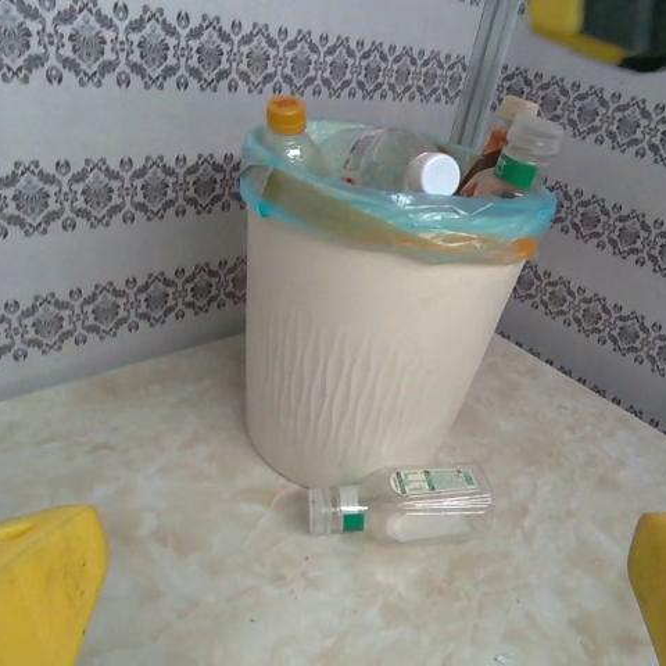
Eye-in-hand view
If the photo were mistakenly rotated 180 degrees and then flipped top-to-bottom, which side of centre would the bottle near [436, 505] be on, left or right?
left

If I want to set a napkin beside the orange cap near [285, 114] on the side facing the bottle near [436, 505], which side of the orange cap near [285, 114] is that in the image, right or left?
right

